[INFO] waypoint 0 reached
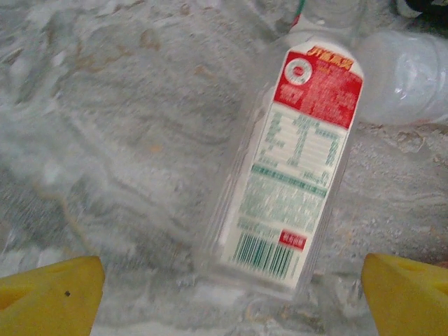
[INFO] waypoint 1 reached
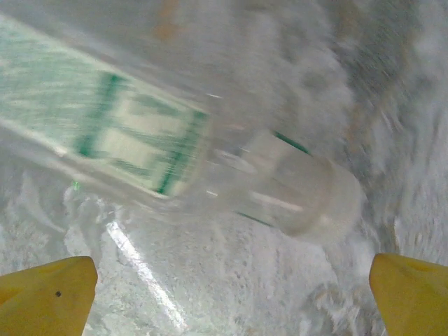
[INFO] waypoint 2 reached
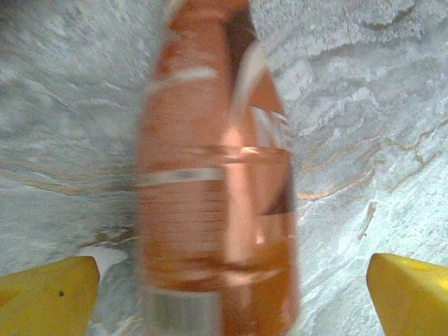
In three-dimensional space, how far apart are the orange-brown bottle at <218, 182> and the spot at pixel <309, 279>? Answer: 4.2 inches.
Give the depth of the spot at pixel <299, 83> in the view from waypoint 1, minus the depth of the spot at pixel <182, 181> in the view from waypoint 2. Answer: 2.4 inches.
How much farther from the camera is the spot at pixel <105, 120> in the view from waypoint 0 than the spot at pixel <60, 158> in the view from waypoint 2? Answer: 2.5 inches.
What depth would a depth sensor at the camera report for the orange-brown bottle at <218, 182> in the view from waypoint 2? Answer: 3.2 inches.
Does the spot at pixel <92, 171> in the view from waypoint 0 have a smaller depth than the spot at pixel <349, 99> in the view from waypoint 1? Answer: No.
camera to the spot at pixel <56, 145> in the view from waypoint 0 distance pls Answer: 7.0 inches.
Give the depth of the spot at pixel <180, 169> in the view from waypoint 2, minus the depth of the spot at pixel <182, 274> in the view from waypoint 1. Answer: -3.4 inches.
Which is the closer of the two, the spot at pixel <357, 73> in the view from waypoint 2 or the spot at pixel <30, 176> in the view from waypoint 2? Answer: The spot at pixel <30, 176> in the view from waypoint 2.
